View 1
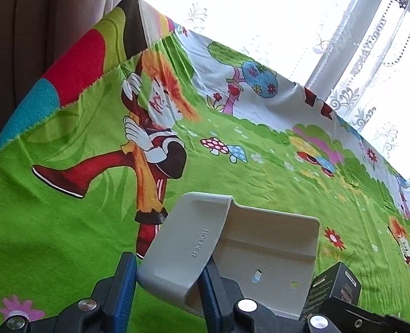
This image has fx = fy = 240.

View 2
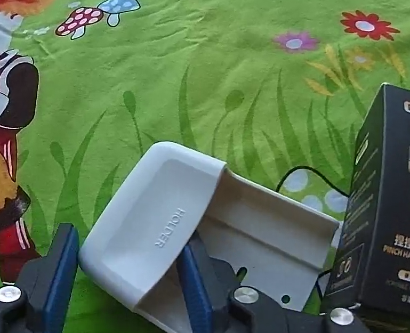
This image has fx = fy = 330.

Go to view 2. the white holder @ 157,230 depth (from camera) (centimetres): 11.5
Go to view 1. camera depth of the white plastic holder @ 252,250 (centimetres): 12.6
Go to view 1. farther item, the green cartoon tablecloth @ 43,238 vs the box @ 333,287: box
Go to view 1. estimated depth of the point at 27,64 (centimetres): 34.5
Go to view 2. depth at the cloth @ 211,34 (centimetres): 18.8
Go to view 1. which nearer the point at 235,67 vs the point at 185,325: point at 185,325
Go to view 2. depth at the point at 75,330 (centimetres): 11.7
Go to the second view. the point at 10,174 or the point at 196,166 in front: point at 196,166
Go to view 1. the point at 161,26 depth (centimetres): 31.8
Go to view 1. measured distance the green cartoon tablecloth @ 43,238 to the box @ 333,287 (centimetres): 22.0
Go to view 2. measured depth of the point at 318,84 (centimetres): 16.5
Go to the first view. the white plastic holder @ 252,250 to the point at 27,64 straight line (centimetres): 48.4
